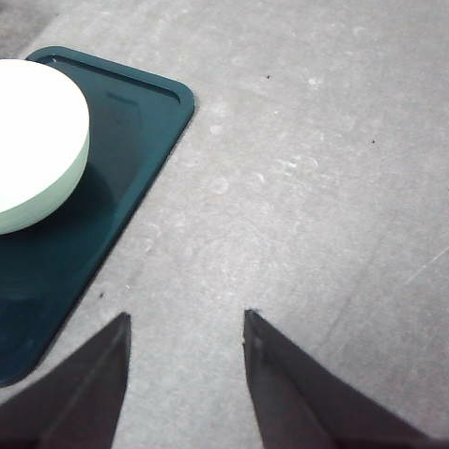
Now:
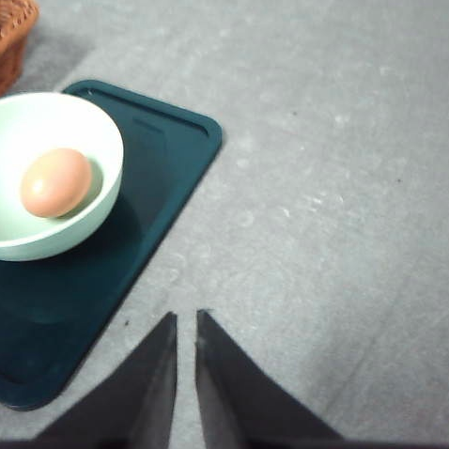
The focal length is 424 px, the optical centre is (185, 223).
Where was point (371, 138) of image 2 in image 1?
[345, 100]
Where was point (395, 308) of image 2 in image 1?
[370, 268]
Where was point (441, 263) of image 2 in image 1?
[415, 222]
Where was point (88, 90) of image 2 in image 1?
[52, 57]
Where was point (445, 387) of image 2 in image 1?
[420, 343]
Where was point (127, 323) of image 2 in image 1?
[102, 295]
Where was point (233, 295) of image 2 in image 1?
[209, 262]
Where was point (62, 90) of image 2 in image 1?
[25, 58]
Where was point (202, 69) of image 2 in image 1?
[172, 33]
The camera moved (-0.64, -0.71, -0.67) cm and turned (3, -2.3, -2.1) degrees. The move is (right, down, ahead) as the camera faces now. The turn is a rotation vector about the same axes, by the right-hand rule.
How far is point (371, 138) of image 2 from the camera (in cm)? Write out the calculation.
Match in image 1: (345, 100)
Lens distortion: small
Without the rotation = (345, 100) rotated by (-3, 2.3, 2.1) degrees = (366, 128)
Disparity in y = 128 - 138 = -10 px
Pixels from centre = 128 - 223 = -95 px
Depth = (focal length * move down - pixels from centre * move ahead) / disparity = (424 * (-0.71) - (-95) * (-0.67)) / (-10) = (-301.04 - 63.65) / (-10) = -364.69 / (-10) = 36.5 cm
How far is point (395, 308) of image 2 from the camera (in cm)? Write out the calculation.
Match in image 1: (370, 268)
Lens distortion: small
Without the rotation = (370, 268) rotated by (-3, 2.3, 2.1) degrees = (390, 299)
Disparity in y = 299 - 308 = -9 px, too small to triangulate
Estimated depth: about 28.0 cm
